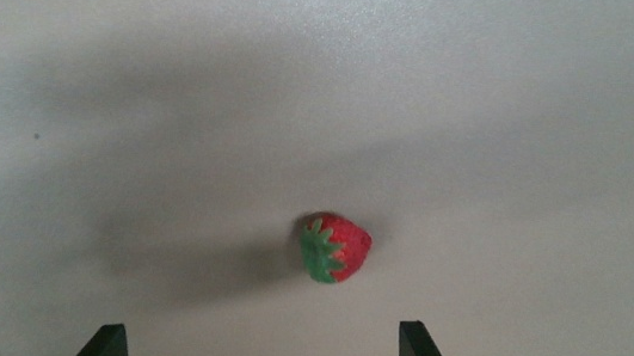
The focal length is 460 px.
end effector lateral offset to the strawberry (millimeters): right by 30
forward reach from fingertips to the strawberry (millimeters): 48
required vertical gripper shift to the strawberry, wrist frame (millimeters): up by 16
